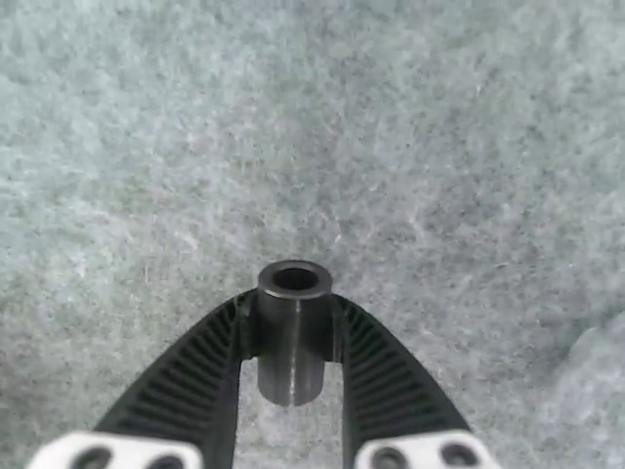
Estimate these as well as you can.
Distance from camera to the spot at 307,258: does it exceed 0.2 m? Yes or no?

no

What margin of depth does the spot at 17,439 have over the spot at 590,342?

0.029 m

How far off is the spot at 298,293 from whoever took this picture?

0.108 m

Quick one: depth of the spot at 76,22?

0.128 m

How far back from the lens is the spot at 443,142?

0.125 m

